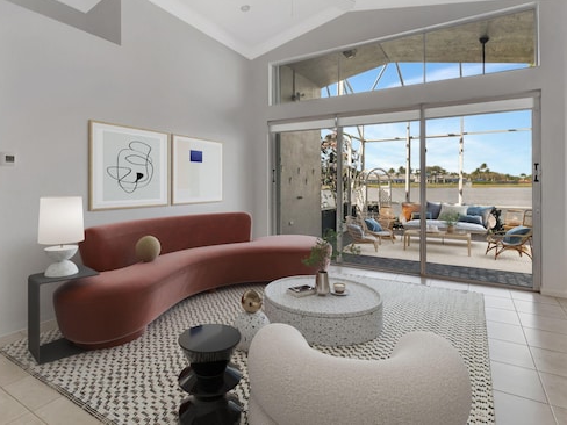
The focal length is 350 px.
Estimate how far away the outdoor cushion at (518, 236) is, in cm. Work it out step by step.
Endpoints: (502, 239), (531, 232)
Physical span ≈ 39.8 cm
Apparent span = √((531 - 502)² + (239 - 232)²) = 30 px
Depth = focal length × physical span / apparent span = 350 × 39.8 / 30 = 464.3 cm
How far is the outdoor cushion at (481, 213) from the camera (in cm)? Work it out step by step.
Endpoints: (467, 215), (492, 215)
Physical span ≈ 36.0 cm
Apparent span = 492 - 467 = 25 px
Depth = focal length × physical span / apparent span = 350 × 36.0 / 25 = 504.0 cm
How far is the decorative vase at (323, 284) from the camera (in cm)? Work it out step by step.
Endpoints: (322, 270), (322, 295)
Physical span ≈ 23.3 cm
Apparent span = 295 - 270 = 25 px
Depth = focal length × physical span / apparent span = 350 × 23.3 / 25 = 326.2 cm
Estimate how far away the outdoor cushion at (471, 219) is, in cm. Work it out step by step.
Endpoints: (458, 219), (481, 221)
Physical span ≈ 33.9 cm
Apparent span = √((481 - 458)² + (221 - 219)²) = 23 px
Depth = focal length × physical span / apparent span = 350 × 33.9 / 23 = 515.9 cm
